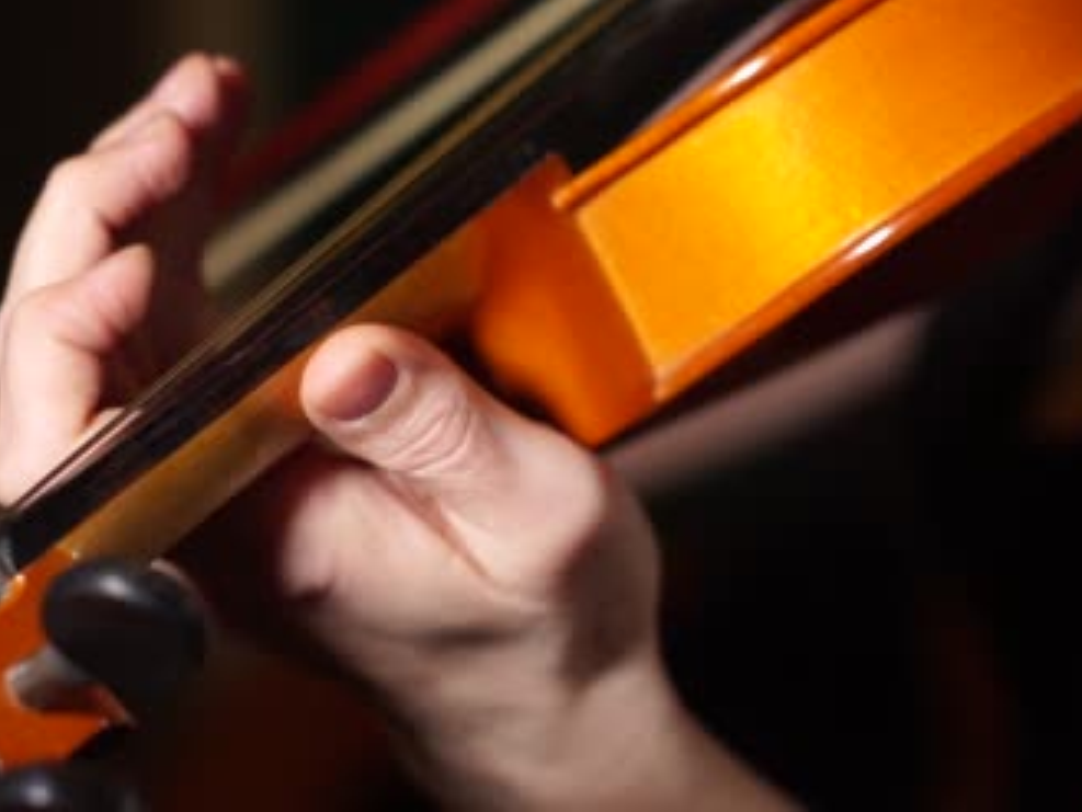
(1) Quick one: is the tuning peg at x=113, y=639 under 43 mm wide? Answer yes or no.
Solution: yes
